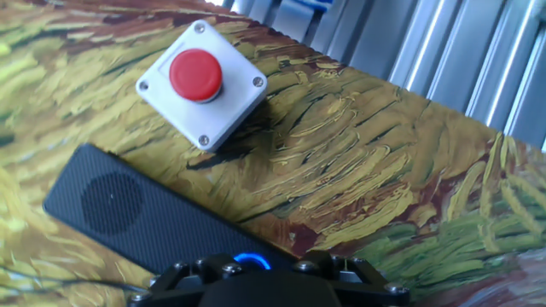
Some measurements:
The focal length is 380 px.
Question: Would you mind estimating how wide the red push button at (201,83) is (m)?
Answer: Roughly 0.033 m

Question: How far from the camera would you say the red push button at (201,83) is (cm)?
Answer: Roughly 24.6 cm

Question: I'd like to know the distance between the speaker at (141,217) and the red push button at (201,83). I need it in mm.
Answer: Roughly 111 mm

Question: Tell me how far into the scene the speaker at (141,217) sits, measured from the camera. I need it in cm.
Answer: Roughly 28.2 cm

